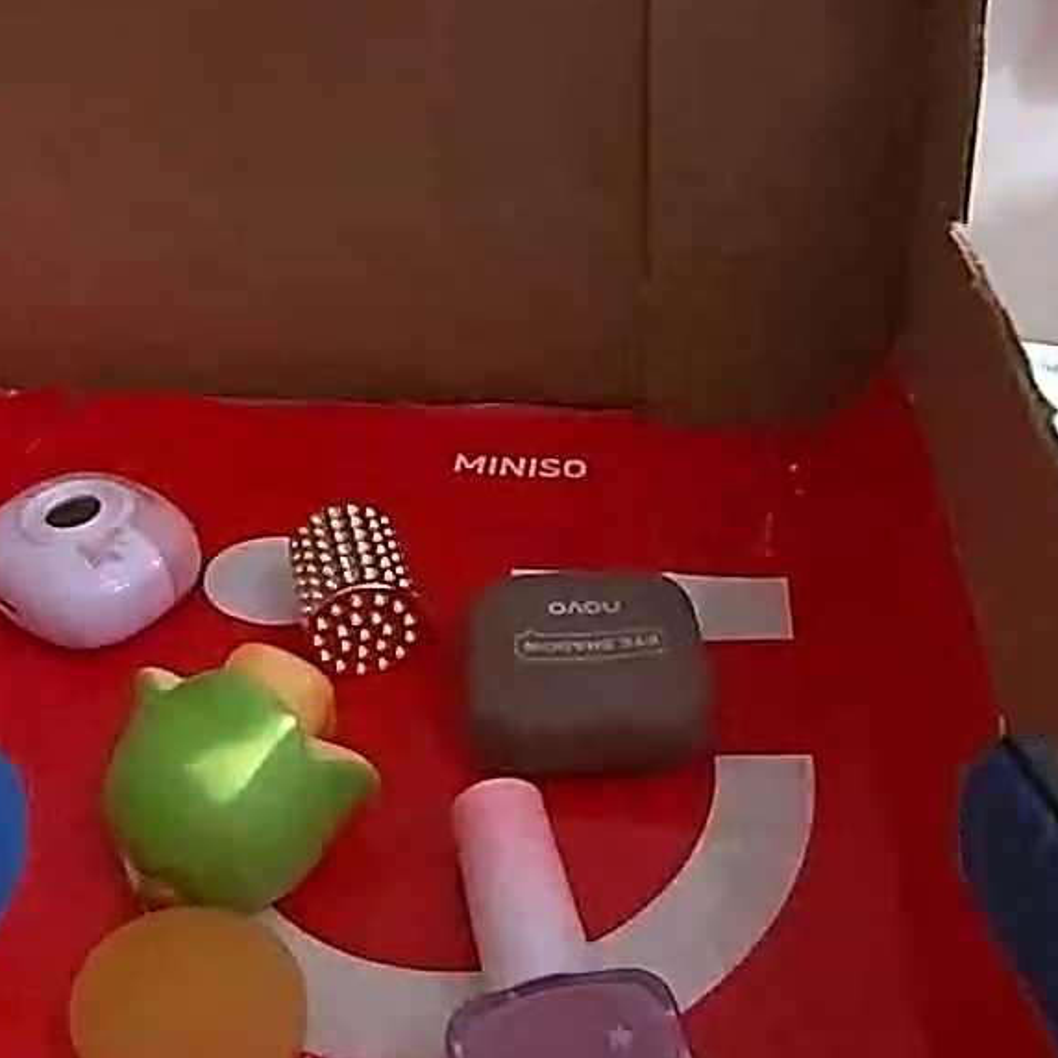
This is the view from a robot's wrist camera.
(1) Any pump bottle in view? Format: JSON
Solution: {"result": false}
(2) Do you have the pink nail polish bottle in sight? Format: JSON
Solution: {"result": true}
(3) Point to the brown compact, then give the depth in centimeters. Format: JSON
Solution: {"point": [589, 674], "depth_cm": 21}
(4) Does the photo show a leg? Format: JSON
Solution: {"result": false}
(5) Where in the image can you see a cardboard box? Format: JSON
Solution: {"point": [450, 137]}
(6) Any green toy in view? Format: JSON
Solution: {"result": true}
